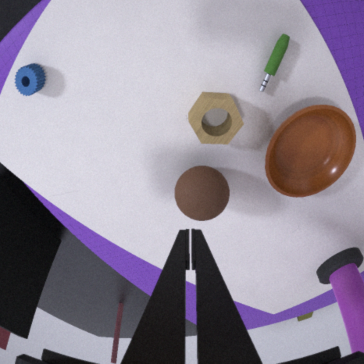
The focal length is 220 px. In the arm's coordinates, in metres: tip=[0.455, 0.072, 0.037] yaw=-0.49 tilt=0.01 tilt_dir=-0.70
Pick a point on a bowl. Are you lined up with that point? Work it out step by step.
Bowl: at (310, 151)
Going straight down, the gripper lands at: (189, 187)
Gap right in the image ≈ 0.104 m
Gap up in the image ≈ 0.013 m
Image right, in the arm's axes = (cos(yaw), sin(yaw)) = (cos(-0.49), sin(-0.49)) = (0.882, -0.471)
Image up, in the arm's axes = (-sin(yaw), cos(yaw)) = (0.471, 0.882)
Move = gap right × image right + gap up × image up = 0.104 × (0.882, -0.471) + 0.013 × (0.471, 0.882) = (0.098, -0.038) m
Goal = tip + move = (0.455, 0.072) + (0.098, -0.038) = (0.553, 0.034) m
Distance to move = √(0.098² + (-0.038)²) = 0.105 m
Lined up (within 0.02 m)? 0.105 ≥ 0.02, so no
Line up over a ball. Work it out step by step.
Ball: at (201, 193)
Going straight down, the gripper lands at: (189, 187)
Gap right in the image ≈ 0.009 m
Gap up in the image ≈ -0.001 m
Image right, in the arm's axes = (cos(yaw), sin(yaw)) = (cos(-0.49), sin(-0.49)) = (0.882, -0.471)
Image up, in the arm's axes = (-sin(yaw), cos(yaw)) = (0.471, 0.882)
Move = gap right × image right + gap up × image up = 0.009 × (0.882, -0.471) + (-0.001) × (0.471, 0.882) = (0.007, -0.005) m
Goal = tip + move = (0.455, 0.072) + (0.007, -0.005) = (0.462, 0.067) m
Distance to move = √(0.007² + (-0.005)²) = 0.009 m
Already lined up (within 0.02 m)? 0.009 < 0.02, so yes
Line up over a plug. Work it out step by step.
Plug: at (275, 59)
Going straight down, the gripper lands at: (189, 187)
Gap right in the image ≈ 0.058 m
Gap up in the image ≈ 0.084 m
Image right, in the arm's axes = (cos(yaw), sin(yaw)) = (cos(-0.49), sin(-0.49)) = (0.882, -0.471)
Image up, in the arm's axes = (-sin(yaw), cos(yaw)) = (0.471, 0.882)
Move = gap right × image right + gap up × image up = 0.058 × (0.882, -0.471) + 0.084 × (0.471, 0.882) = (0.091, 0.047) m
Goal = tip + move = (0.455, 0.072) + (0.091, 0.047) = (0.546, 0.119) m
Distance to move = √(0.091² + 0.047²) = 0.102 m
Already lined up (within 0.02 m)? 0.102 ≥ 0.02, so no
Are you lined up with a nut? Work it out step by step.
Nut: at (219, 130)
Going straight down, the gripper lands at: (189, 187)
Gap right in the image ≈ 0.022 m
Gap up in the image ≈ 0.032 m
Image right, in the arm's axes = (cos(yaw), sin(yaw)) = (cos(-0.49), sin(-0.49)) = (0.882, -0.471)
Image up, in the arm's axes = (-sin(yaw), cos(yaw)) = (0.471, 0.882)
Move = gap right × image right + gap up × image up = 0.022 × (0.882, -0.471) + 0.032 × (0.471, 0.882) = (0.034, 0.018) m
Goal = tip + move = (0.455, 0.072) + (0.034, 0.018) = (0.489, 0.090) m
Distance to move = √(0.034² + 0.018²) = 0.038 m
Lined up (within 0.02 m)? 0.038 ≥ 0.02, so no
